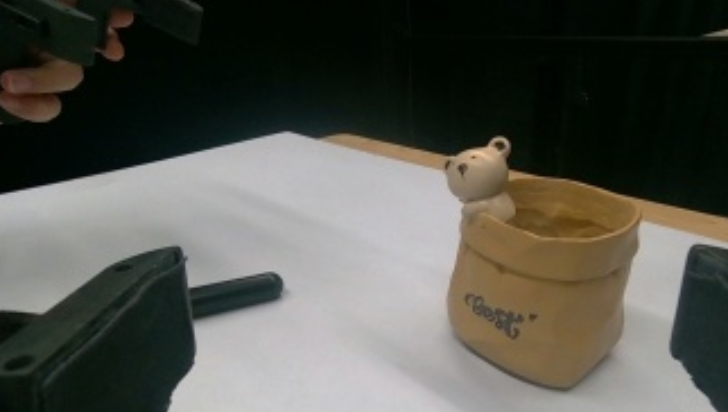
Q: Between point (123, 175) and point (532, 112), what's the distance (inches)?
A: 51 inches
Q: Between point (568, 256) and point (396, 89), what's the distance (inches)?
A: 60 inches
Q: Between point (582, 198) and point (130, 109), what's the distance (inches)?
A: 41 inches
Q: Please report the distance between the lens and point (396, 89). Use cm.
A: 166 centimetres
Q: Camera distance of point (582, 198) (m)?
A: 0.24 metres
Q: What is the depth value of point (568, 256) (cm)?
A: 19 centimetres
